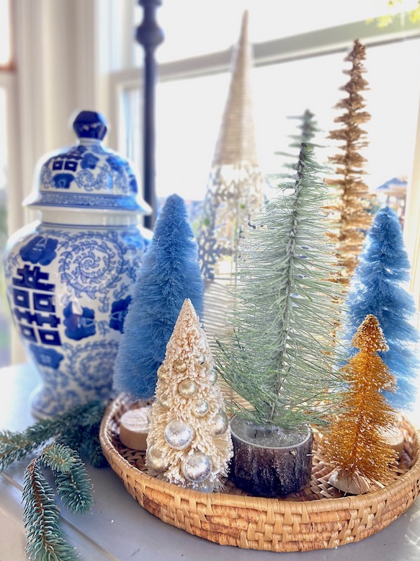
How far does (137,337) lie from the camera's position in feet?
1.71

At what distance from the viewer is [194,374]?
1.39 ft

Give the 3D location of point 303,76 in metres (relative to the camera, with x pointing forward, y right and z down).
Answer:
(0.84, 0.17, -0.37)

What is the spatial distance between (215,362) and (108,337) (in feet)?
0.67

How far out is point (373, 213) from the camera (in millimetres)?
652

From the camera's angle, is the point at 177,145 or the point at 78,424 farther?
the point at 177,145

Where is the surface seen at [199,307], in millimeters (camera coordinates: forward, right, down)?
(535, -12, 31)

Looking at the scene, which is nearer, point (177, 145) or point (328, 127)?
point (328, 127)

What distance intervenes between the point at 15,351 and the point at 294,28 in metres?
1.15

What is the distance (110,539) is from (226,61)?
0.87 meters

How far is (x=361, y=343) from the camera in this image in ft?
1.45

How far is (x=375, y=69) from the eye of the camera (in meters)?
0.72

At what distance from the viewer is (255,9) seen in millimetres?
941

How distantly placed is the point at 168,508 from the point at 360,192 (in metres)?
0.42

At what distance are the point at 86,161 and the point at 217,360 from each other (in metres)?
0.34

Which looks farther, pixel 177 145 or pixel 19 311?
pixel 177 145

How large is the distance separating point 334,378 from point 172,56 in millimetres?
951

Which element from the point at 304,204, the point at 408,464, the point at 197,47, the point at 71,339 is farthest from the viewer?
the point at 197,47

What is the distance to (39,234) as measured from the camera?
623mm

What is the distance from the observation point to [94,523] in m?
0.44

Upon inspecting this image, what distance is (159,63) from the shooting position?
3.64 ft

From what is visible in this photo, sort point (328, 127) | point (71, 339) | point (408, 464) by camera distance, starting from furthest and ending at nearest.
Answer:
point (328, 127), point (71, 339), point (408, 464)

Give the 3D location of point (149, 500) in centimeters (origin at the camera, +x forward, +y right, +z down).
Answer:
(44, -6, 21)
